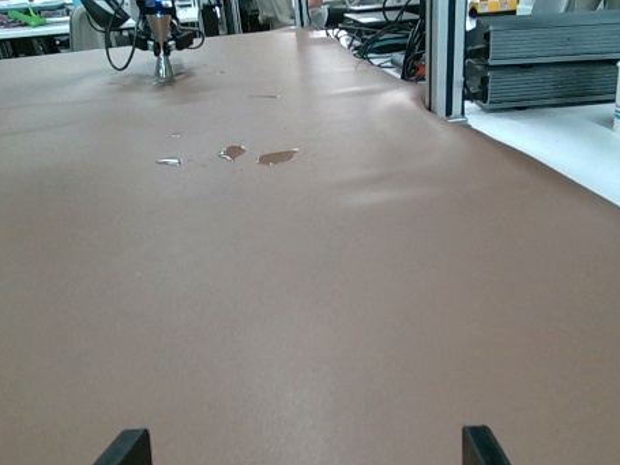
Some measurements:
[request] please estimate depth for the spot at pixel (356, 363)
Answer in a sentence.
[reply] It's about 314mm away.
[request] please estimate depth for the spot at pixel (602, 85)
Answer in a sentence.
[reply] It's about 769mm away.
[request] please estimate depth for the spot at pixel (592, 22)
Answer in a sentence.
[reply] It's about 727mm away.
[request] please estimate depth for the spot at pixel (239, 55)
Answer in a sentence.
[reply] It's about 1373mm away.
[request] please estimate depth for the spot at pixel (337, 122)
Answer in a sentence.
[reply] It's about 761mm away.
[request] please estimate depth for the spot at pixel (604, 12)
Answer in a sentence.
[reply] It's about 753mm away.
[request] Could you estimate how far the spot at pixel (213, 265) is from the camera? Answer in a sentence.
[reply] The depth is 435mm.
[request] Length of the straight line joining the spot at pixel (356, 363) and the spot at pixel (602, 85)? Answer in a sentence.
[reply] It comes to 685mm.
